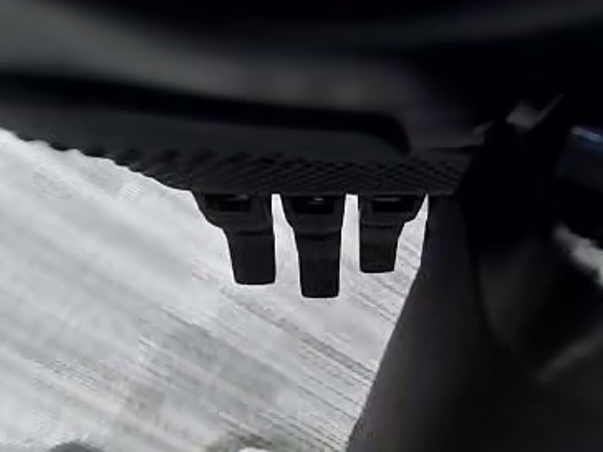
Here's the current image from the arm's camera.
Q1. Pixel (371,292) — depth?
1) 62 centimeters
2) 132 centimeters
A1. 1) 62 centimeters

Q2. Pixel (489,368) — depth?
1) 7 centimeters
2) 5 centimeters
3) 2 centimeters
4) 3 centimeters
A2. 1) 7 centimeters

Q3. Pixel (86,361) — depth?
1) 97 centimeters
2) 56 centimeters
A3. 2) 56 centimeters

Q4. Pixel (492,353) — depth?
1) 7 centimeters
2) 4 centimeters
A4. 1) 7 centimeters

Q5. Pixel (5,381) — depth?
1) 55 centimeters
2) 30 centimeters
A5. 1) 55 centimeters

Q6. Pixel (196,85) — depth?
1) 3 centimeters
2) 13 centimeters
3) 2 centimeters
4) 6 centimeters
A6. 4) 6 centimeters

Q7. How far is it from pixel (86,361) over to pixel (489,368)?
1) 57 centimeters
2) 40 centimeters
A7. 1) 57 centimeters

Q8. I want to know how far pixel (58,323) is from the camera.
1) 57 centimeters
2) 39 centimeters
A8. 1) 57 centimeters

